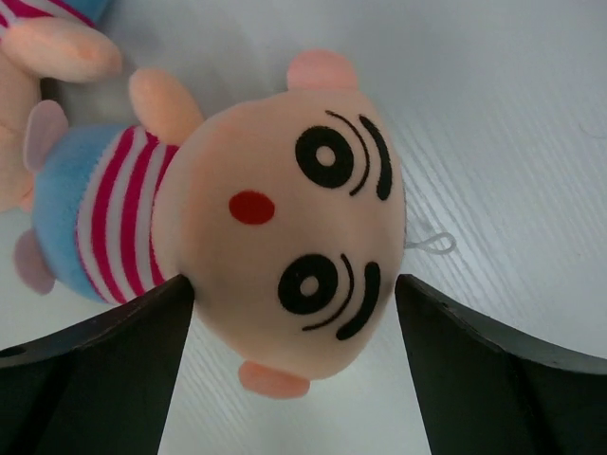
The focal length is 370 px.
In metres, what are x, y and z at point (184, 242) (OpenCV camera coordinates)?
(-0.041, 0.004, 0.127)

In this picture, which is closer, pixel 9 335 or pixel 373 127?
pixel 373 127

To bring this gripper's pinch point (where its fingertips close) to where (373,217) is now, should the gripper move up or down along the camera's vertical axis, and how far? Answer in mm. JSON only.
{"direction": "up", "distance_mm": 25}

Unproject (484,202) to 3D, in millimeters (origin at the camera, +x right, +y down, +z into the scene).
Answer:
(98, -15, 201)

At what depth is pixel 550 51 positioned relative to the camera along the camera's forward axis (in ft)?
0.620

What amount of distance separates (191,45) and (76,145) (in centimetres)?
8.9

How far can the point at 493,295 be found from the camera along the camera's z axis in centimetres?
20.7

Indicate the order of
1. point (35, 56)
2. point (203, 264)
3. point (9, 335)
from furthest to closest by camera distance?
point (9, 335) > point (35, 56) > point (203, 264)

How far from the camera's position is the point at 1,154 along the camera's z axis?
0.159m

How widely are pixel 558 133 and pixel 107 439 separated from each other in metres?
0.232

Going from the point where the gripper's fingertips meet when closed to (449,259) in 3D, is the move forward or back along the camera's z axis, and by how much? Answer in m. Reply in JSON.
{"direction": "forward", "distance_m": 0.058}

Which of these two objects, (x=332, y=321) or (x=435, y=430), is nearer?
(x=435, y=430)

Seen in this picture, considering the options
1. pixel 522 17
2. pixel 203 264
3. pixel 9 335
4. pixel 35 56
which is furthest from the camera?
pixel 9 335

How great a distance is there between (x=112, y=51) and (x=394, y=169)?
13.3cm

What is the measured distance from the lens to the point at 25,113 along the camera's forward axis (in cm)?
16.0

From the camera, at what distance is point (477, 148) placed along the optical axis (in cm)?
19.8

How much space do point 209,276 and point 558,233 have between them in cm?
18.6

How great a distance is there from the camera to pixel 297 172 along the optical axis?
0.126 meters

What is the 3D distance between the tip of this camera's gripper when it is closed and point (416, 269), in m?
0.090

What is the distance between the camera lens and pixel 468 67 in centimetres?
19.3

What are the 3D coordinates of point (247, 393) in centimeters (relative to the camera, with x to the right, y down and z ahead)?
(-3.5, 10.1, 22.8)

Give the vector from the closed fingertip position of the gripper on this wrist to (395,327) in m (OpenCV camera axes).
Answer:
(0.057, 0.036, 0.065)

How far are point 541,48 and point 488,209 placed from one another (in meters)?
0.086

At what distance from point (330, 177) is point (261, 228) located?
29 millimetres

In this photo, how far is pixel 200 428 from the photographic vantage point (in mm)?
235

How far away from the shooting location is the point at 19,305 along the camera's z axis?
0.766ft

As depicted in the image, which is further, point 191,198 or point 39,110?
point 39,110
